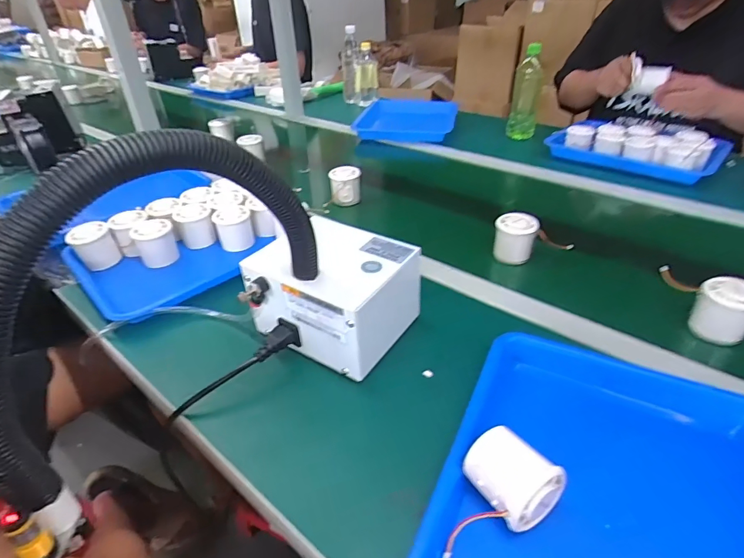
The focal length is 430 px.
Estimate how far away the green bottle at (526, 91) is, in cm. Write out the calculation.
Endpoints: (536, 41), (518, 141)
True size ≈ 25.3 cm
Apparent size = √((536 − 518)² + (141 − 41)²) = 102 px
Depth = focal length × true size / apparent size = 430 × 25.3 / 102 = 106.7 cm
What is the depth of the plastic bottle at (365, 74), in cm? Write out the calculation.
Endpoints: (367, 40), (366, 106)
True size ≈ 21.4 cm
Apparent size = √((367 − 366)² + (106 − 40)²) = 66 px
Depth = focal length × true size / apparent size = 430 × 21.4 / 66 = 139.4 cm
